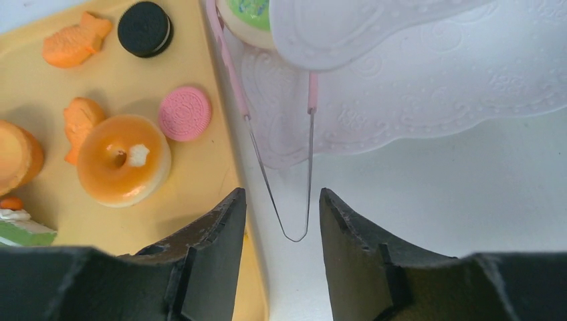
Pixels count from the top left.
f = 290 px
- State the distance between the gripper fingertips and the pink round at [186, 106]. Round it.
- Roughly 13 centimeters.
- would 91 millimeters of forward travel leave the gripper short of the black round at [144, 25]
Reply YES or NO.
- YES
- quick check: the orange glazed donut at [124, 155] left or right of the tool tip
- Confirmed: left.
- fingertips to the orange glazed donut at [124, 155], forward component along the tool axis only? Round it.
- Roughly 5 centimeters.
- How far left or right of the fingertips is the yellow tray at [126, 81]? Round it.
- It comes to 14 centimeters left.
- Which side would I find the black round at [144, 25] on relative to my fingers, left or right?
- It's left for the black round at [144, 25].
